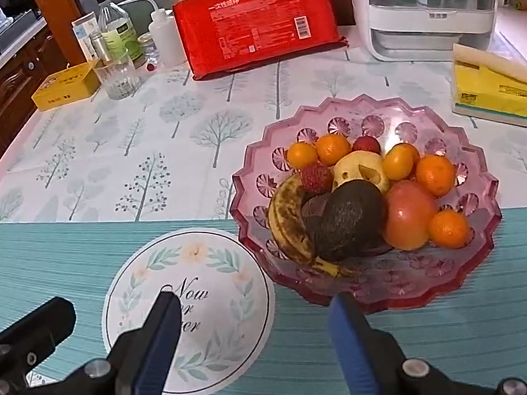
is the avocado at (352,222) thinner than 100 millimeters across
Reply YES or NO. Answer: YES
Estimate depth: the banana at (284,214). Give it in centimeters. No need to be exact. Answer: 34 centimeters
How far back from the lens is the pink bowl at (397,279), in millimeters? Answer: 305 millimeters
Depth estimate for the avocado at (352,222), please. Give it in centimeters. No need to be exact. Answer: 30 centimeters
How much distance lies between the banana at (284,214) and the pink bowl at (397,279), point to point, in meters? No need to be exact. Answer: 0.12 meters
